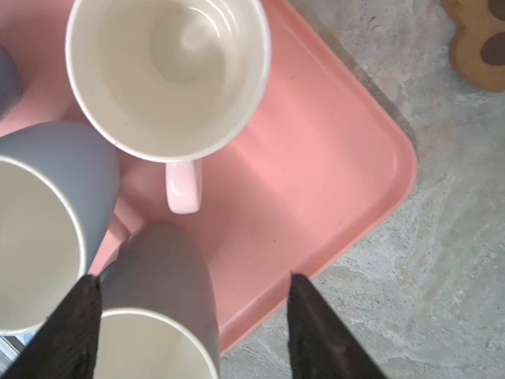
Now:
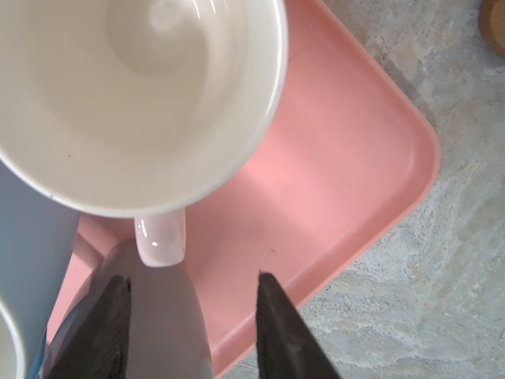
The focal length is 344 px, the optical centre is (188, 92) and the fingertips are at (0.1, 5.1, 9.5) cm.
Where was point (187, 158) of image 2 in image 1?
[202, 131]
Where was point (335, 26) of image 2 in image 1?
[326, 53]
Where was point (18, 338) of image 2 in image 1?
[82, 243]
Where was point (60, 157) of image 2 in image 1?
[118, 119]
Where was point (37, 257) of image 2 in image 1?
[95, 197]
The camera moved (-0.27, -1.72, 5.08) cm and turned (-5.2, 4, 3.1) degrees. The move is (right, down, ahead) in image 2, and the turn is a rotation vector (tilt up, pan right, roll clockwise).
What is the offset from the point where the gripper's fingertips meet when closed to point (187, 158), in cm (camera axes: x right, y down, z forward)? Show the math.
In image 1: (202, 131)
Lens distortion: small
Without the rotation = (202, 131) rotated by (5.2, -4, -3.1) degrees = (179, 99)
Shift in y = 99 − 158 = -59 px
Pixels from centre = 99 − 92 = 7 px
Depth = (focal length × move down − pixels from centre × move ahead) / shift = (344 × (-1.72) − 7 × 5.08) / (-59) = (-591.68 − 35.56) / (-59) = -627.24 / (-59) = 10.6 cm
Right of the camera = (x − centre x) × depth / focal length = (187 − 188) × 10.6 / 344 = 0.0 cm
Down from the camera = (y − centre y) × depth / focal length = (158 − 92) × 10.6 / 344 = 2.0 cm
From the fingertips = (right, down, depth) − fingertips = (0.0, 2.0, 10.6) − (0.1, 5.1, 9.5) = (-0.1, -3.1, 1.1) cm
Would the fingertips close on that exact spot? no
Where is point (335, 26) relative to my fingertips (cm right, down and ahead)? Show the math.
In image 1: (326, 53)
Lens distortion: small
Without the rotation = (326, 53) rotated by (5.2, -4, -3.1) degrees = (298, 16)
Shift in x = 298 − 335 = -37 px
Pixels from centre = 298 − 188 = 110 px
Depth = (focal length × move right − pixels from centre × move ahead) / shift = (344 × (-0.27) − 110 × 5.08) / (-37) = (-92.88 − 558.8) / (-37) = -651.68 / (-37) = 17.6 cm
Right of the camera ≈ 7.5 cm
Down from the camera ≈ -3.2 cm
From the fingertips = (right, down, depth) − fingertips = (7.5, -3.2, 17.6) − (0.1, 5.1, 9.5) = (7.4, -8.3, 8.1) cm
Would the fingertips close on that exact spot? no
